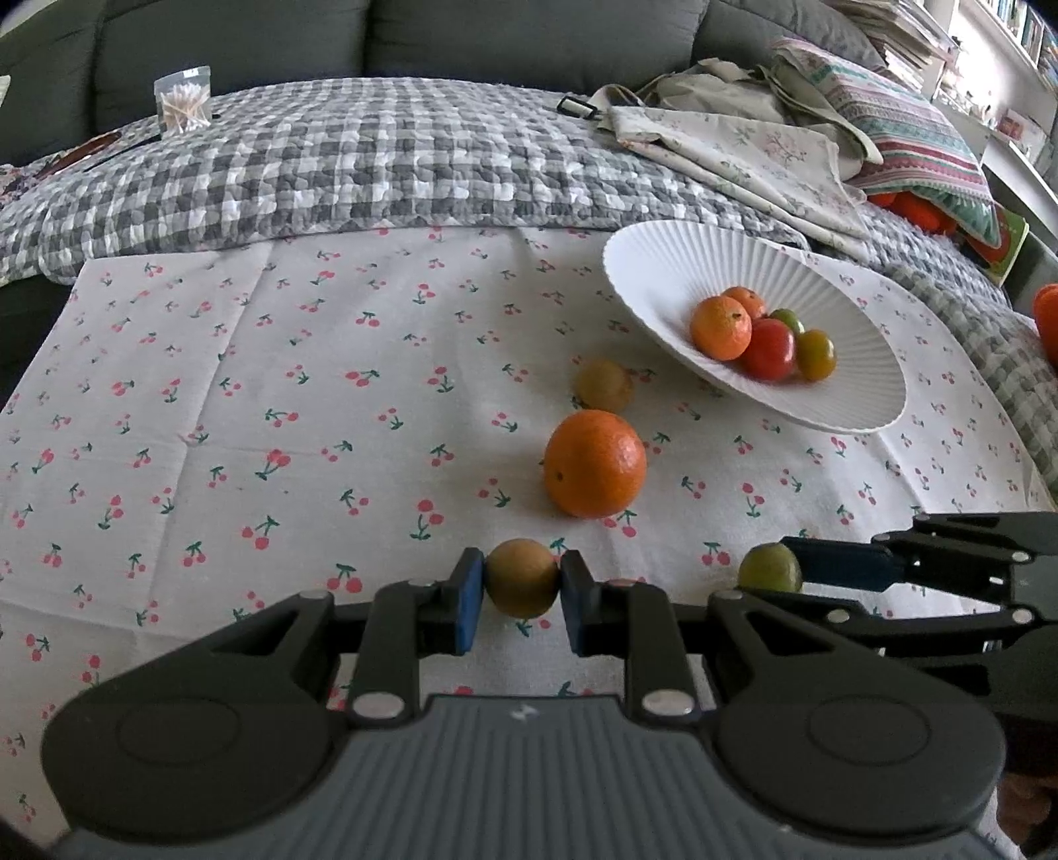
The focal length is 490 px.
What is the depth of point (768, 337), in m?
0.26
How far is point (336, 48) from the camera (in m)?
0.59
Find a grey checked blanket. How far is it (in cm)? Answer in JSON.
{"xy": [350, 153], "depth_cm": 32.6}
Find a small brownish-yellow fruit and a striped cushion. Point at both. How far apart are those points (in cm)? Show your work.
Small brownish-yellow fruit: at (520, 568), depth ≈ 13.7 cm
Striped cushion: at (868, 102), depth ≈ 45.4 cm
Offset in the image plane ≈ 74.1 cm
Depth offset = 45.4 − 13.7 = 31.7 cm
Straight-line distance = √(offset in the image plane² + depth offset²) = √(74.1² + 31.7²) = 80.6 cm
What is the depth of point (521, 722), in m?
0.06
